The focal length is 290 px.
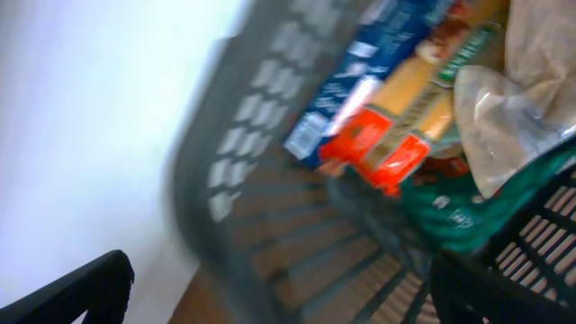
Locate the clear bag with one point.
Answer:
(513, 99)

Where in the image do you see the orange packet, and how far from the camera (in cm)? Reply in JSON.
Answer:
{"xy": [396, 135], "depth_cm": 27.0}

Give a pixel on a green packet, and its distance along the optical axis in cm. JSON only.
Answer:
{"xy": [458, 202], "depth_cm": 29.3}

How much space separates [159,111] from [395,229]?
34.8cm

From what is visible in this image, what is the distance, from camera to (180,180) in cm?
27.7

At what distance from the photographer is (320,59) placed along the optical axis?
0.312 m

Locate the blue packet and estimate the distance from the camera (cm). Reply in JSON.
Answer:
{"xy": [360, 73], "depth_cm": 31.0}

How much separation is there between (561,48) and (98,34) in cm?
41.6

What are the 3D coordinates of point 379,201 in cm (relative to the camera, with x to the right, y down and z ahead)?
(12.5, 5.3, 40.5)

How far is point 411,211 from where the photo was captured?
33.8cm

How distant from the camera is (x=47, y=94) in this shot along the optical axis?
0.286m

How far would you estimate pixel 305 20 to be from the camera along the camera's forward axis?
272 mm

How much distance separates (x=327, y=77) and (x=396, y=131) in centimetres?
10.6

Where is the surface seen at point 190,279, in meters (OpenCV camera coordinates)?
(-0.226, 0.268, 0.668)

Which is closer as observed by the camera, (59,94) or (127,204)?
(59,94)

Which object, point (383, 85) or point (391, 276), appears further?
point (391, 276)

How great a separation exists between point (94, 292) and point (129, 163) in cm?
36.0

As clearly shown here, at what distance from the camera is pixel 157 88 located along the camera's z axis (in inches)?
14.20

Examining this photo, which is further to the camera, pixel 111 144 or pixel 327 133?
pixel 111 144

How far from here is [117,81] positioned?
32.4 centimetres

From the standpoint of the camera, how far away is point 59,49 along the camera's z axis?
274mm
